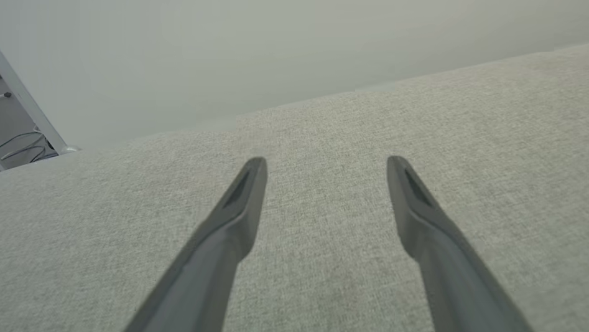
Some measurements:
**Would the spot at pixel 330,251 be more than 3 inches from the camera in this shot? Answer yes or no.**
yes

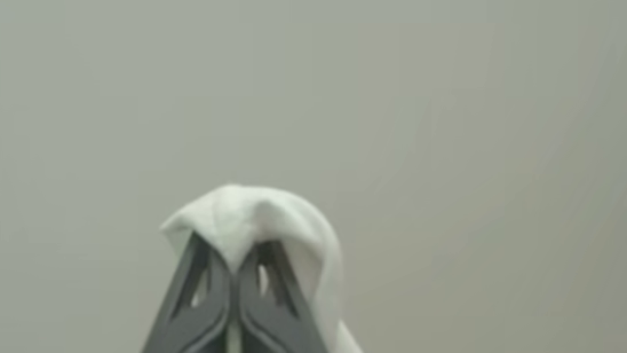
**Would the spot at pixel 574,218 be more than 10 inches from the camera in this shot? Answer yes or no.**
yes

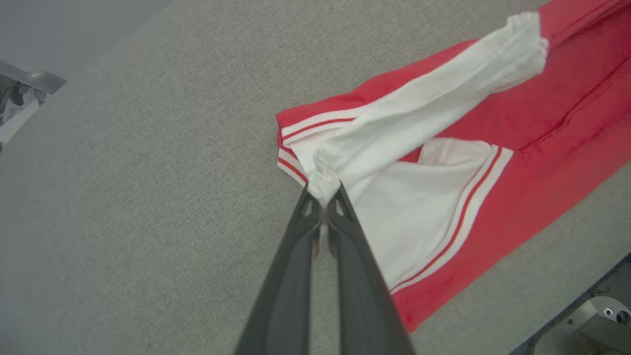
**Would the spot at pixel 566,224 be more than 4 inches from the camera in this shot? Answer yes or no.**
yes

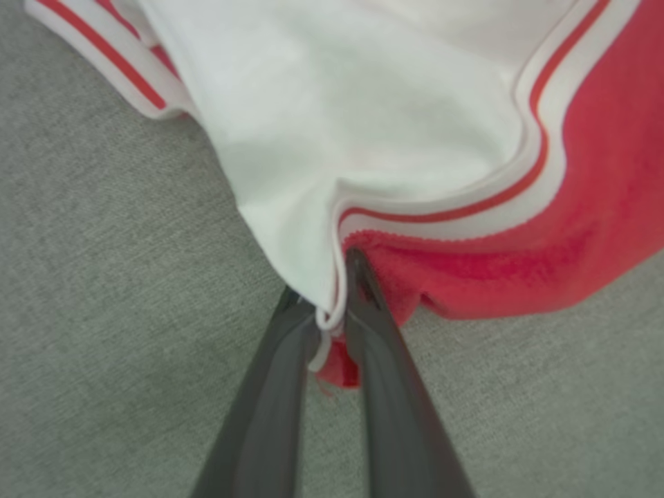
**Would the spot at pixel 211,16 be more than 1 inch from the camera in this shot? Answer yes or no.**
yes

